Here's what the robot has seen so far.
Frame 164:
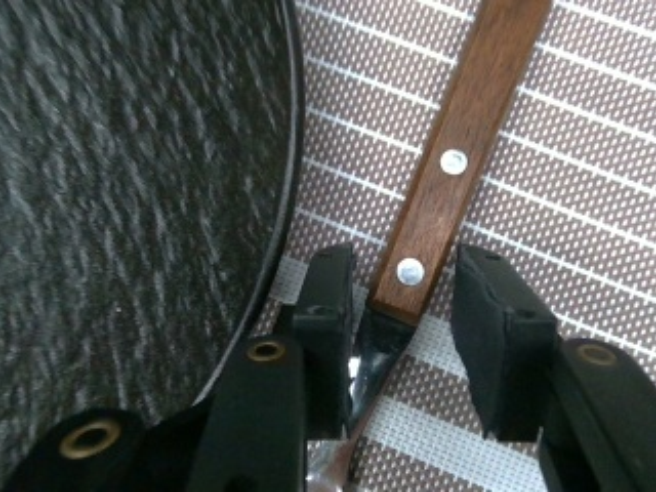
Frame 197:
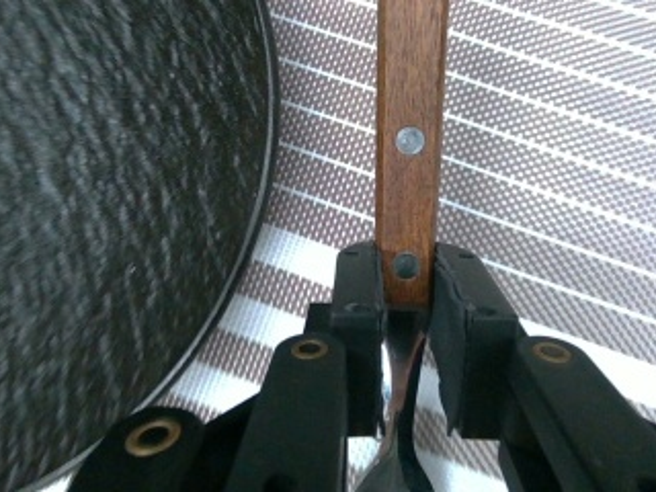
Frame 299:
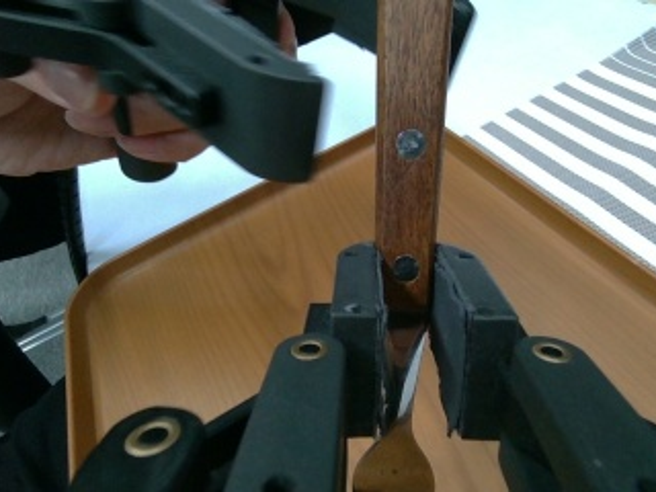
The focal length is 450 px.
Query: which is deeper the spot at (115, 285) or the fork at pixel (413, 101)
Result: spot at (115, 285)
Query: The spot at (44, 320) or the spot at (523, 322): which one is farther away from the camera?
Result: spot at (44, 320)
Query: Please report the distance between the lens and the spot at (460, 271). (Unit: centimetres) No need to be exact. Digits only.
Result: 8
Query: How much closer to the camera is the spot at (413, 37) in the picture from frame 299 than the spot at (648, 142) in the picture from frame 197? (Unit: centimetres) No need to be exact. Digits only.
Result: 5
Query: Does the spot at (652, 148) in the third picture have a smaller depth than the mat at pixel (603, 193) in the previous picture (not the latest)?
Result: no
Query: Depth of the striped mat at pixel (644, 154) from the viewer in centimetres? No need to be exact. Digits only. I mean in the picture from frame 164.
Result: 11
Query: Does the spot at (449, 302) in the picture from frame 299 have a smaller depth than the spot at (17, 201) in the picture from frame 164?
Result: yes
